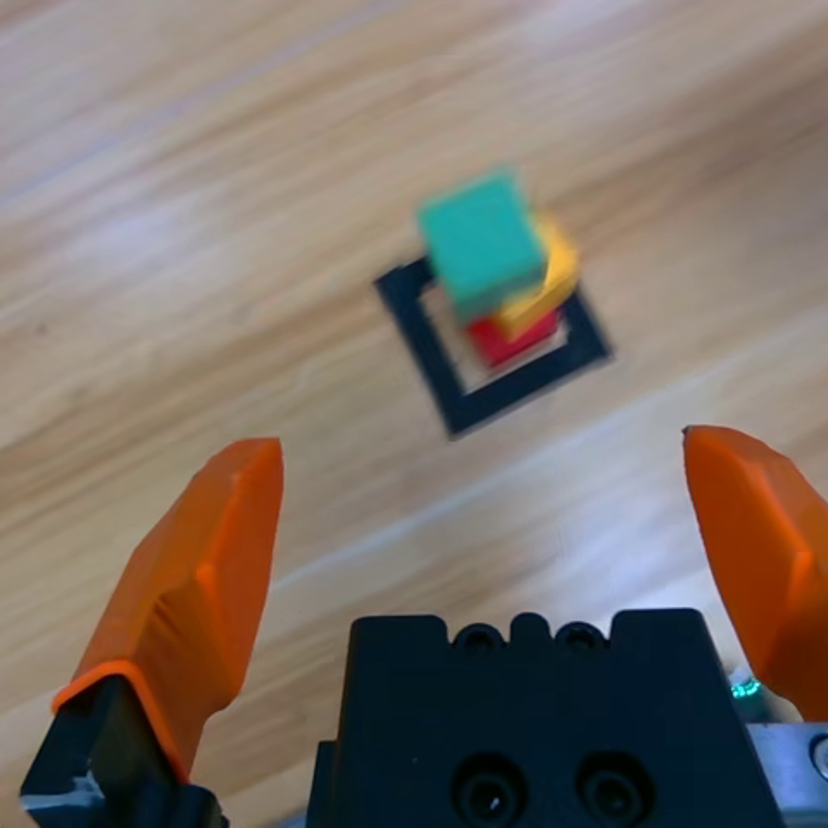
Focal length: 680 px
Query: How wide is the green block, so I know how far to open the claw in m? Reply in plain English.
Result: 0.041 m, roughly.
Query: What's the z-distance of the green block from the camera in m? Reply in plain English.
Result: Roughly 0.262 m.
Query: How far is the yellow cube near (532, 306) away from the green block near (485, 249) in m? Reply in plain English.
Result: Roughly 0.050 m.
